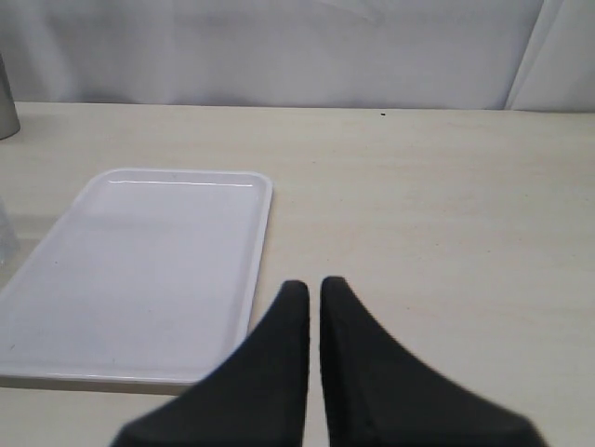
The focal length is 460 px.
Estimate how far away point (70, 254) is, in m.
0.396
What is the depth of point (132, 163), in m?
0.527
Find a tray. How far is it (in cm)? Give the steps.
Location: (135, 292)
Opposite edges: (18, 271), (255, 280)
Size in the image = √((255 − 18)² + (280 − 271)²) = 237 px
True size ≈ 19.4 cm
Depth = focal length × true size ÷ size in the image = 460 × 19.4 ÷ 237 = 37.7 cm
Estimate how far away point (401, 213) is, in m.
0.448
